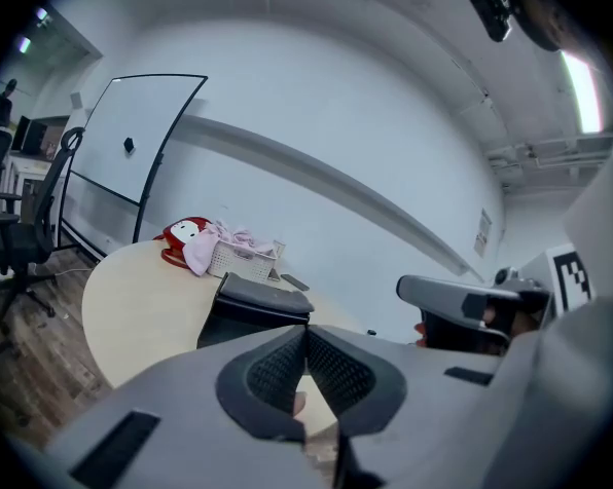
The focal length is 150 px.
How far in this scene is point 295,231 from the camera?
1041 millimetres

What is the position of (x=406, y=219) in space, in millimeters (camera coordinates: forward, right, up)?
(1107, 796, 202)

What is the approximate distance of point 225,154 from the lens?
903 millimetres

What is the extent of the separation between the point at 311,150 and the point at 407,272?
123.8 cm

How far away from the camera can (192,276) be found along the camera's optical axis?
443 millimetres

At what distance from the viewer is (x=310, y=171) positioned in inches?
39.43

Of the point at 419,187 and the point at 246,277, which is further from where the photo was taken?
the point at 419,187

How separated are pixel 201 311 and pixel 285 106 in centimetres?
117.0

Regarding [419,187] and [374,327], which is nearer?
[419,187]

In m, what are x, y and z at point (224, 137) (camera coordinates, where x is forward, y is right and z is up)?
(0.882, -0.566, 0.755)

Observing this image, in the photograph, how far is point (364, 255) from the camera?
1131 millimetres

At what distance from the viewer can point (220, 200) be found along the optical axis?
3.094 feet

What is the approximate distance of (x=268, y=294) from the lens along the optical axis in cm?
40.1

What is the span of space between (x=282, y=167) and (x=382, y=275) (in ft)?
3.644

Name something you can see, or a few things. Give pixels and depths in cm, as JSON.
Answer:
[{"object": "box", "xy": [251, 303], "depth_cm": 33.8}]

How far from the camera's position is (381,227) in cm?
112.4

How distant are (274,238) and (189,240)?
593 millimetres
